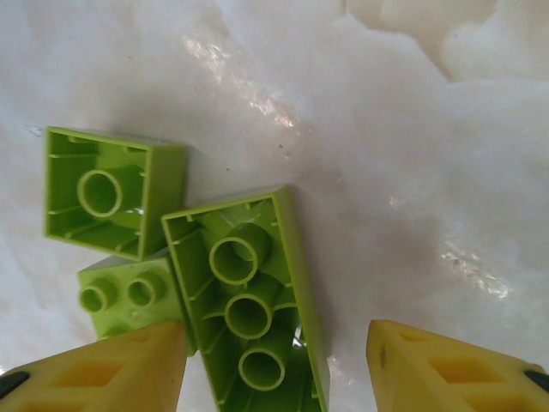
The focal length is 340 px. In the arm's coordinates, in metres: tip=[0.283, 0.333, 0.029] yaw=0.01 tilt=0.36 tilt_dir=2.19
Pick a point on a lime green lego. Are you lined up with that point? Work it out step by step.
Lime green lego: pixel (237, 252)
Spot straight below the gripper: (276, 337)
Gap right in the picture ≈ -0.014 m
Gap up in the picture ≈ 0.022 m
Picture right, in the arm's axes = (cos(yaw), sin(yaw)) = (cos(0.01), sin(0.01)) = (1.000, 0.010)
Picture up, in the arm's axes = (-sin(yaw), cos(yaw)) = (-0.010, 1.000)
Move = gap right · picture right + gap up · picture up = -0.014 · (1.000, 0.010) + 0.022 · (-0.010, 1.000) = (-0.014, 0.022) m
Goal = tip + move = (0.283, 0.333) + (-0.014, 0.022) = (0.269, 0.355) m
Length of the move = √((-0.014)² + 0.022²) = 0.026 m
Lined up (within 0.02 m)? 0.026 ≥ 0.02, so no
